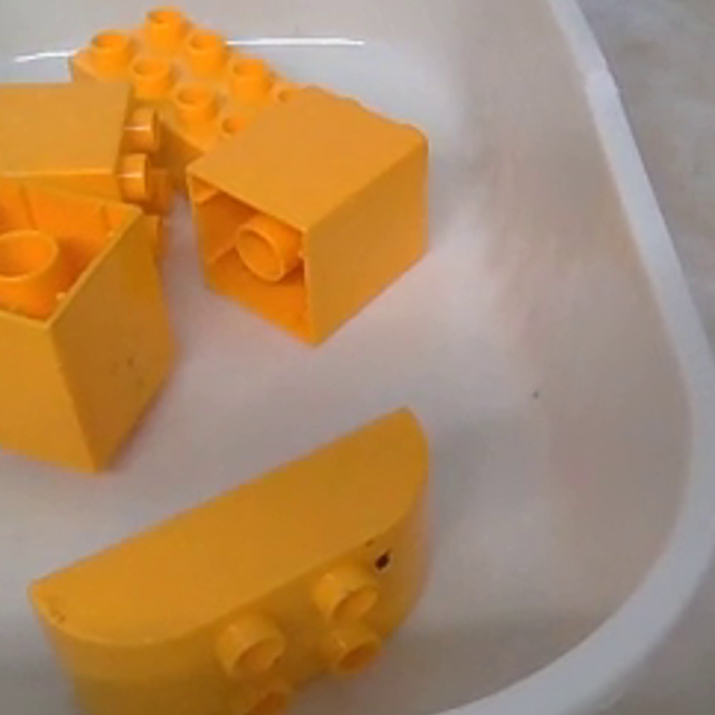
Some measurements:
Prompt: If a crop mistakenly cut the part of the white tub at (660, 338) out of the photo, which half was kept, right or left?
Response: left

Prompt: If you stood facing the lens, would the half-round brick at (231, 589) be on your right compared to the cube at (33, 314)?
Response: no

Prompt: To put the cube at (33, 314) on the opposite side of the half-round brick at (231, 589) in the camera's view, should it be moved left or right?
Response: right

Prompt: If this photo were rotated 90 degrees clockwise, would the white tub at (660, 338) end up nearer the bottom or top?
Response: bottom

